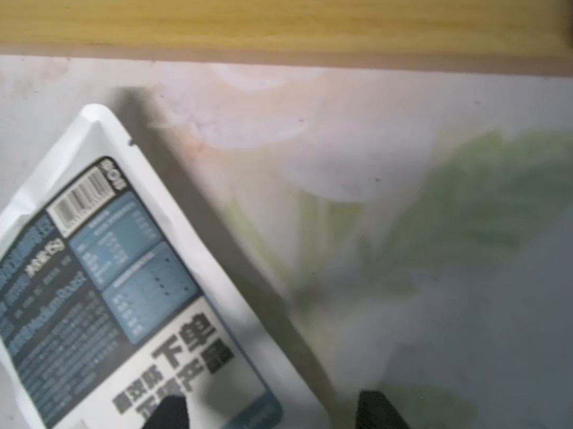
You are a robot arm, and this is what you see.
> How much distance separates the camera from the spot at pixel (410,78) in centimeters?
10.4
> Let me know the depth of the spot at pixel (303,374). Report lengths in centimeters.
10.9
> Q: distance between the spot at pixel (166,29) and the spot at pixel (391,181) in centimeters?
8.6
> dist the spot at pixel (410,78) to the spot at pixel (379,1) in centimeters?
2.1
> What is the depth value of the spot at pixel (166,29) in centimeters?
11.4
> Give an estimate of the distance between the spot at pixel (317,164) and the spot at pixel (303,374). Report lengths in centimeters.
5.9
